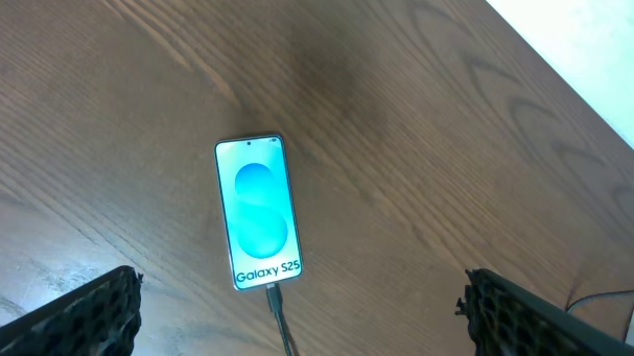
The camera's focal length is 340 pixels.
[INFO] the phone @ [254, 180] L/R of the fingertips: Left
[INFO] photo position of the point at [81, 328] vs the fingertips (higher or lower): Lower
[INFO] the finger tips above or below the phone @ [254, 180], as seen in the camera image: Below
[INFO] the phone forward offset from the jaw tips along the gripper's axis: 22.7 centimetres
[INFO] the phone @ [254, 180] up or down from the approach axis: Down
